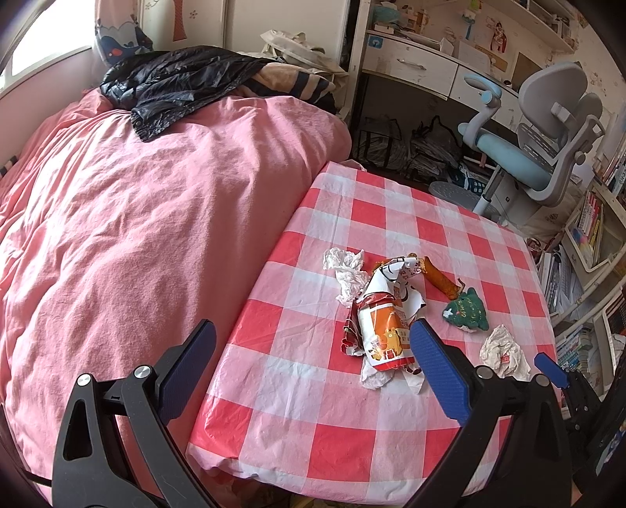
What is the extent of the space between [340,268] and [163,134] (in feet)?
1.381

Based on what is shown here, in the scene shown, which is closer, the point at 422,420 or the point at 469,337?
the point at 422,420

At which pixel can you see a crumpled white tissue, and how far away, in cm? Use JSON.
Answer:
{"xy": [346, 273], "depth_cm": 27.0}

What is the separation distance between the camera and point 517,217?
0.775 metres

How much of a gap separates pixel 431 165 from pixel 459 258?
3.781 ft

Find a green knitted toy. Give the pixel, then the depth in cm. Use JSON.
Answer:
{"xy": [467, 310], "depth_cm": 24.2}

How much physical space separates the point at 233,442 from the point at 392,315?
18.8 cm

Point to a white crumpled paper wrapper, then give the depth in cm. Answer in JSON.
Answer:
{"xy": [504, 353], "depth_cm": 20.4}

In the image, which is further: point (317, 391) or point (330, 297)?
point (330, 297)

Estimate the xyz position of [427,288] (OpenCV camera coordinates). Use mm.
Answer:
(151, 45, 288)

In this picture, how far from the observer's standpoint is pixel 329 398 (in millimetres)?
189

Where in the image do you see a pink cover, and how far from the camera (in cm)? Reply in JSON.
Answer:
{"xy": [137, 219], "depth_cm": 22.7}

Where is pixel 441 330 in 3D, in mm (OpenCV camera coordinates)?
(156, 91, 249)

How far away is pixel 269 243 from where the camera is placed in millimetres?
297

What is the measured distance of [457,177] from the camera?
49.24 inches

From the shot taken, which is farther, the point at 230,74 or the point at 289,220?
the point at 230,74

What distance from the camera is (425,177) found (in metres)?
1.276

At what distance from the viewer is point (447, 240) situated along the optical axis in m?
0.356

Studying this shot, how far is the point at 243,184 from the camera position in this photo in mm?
302

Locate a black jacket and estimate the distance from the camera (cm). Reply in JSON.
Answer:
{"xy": [176, 86], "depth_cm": 46.1}

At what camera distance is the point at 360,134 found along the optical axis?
1220mm

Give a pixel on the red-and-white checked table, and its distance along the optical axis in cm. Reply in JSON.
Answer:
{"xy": [391, 437], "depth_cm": 16.5}

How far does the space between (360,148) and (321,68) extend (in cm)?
62.8
